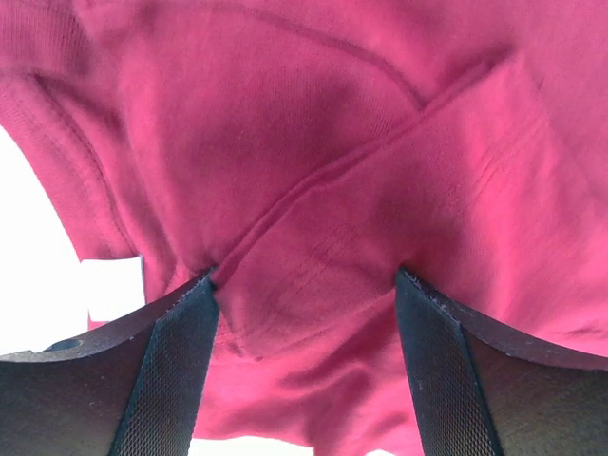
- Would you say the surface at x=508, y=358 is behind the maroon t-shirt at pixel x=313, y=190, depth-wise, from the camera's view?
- no
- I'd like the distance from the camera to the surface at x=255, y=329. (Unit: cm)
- The depth is 14.9 cm.
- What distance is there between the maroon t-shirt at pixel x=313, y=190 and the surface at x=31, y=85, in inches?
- Somewhere around 4.1 in.
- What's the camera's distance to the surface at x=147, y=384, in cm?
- 8.3 cm, roughly.
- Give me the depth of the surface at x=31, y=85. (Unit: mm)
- It's roughly 125 mm from the lens.
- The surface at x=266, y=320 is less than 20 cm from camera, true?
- yes
